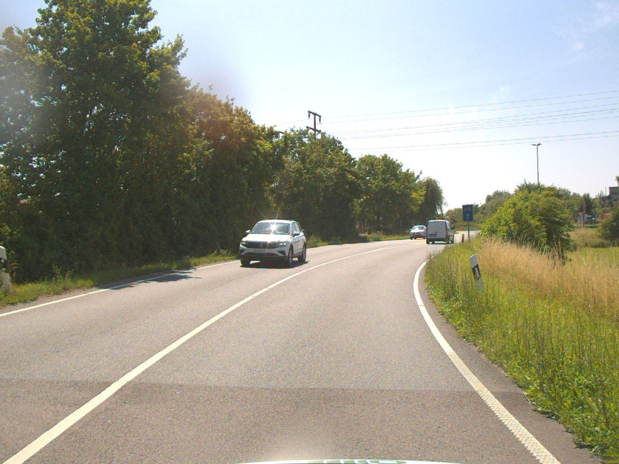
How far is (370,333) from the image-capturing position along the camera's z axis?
30.1 ft

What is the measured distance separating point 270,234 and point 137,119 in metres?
6.08

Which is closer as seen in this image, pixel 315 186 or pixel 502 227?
pixel 502 227

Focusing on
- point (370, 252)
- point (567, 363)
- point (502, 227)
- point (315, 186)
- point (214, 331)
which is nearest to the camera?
point (567, 363)

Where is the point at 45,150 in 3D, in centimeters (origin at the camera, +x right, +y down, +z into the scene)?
(-758, -223, 1807)

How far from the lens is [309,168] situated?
158 ft

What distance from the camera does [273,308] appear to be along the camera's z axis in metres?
11.7

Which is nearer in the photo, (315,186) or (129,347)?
(129,347)

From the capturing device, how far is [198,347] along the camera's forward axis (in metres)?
8.00

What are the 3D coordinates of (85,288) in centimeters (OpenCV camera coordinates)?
(-501, 120, 1412)

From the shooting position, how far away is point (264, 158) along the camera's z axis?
34.7 m

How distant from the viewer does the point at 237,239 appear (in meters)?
32.4

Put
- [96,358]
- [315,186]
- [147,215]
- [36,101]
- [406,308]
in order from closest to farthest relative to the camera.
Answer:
[96,358]
[406,308]
[36,101]
[147,215]
[315,186]

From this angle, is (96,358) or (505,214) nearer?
(96,358)

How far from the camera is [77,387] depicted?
5953 millimetres

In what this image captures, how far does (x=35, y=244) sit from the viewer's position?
1629 centimetres

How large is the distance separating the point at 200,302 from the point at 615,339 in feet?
27.0

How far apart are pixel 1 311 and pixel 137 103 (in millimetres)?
11310

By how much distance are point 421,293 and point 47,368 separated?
32.3 ft

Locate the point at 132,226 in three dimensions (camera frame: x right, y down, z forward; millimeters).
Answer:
(-6212, -198, 22014)

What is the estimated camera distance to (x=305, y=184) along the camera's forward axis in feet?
154

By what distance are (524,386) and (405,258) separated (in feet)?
76.1

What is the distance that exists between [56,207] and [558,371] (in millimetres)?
15889
